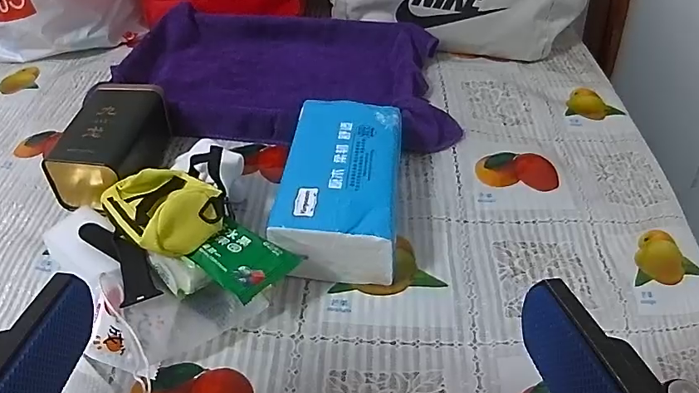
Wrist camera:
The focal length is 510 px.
### Should I tell a person facing the camera to turn to their right from the yellow cloth pouch near (x=169, y=211) to find the blue tissue pack near (x=335, y=207)?
no

### Measuring horizontal pixel position from the image's left edge, is the yellow cloth pouch near (x=169, y=211) nearer to that edge than the blue tissue pack near (x=335, y=207)?
yes

### Would the green packet near (x=238, y=259) sit on the left once the photo is rotated through 180 degrees?
no

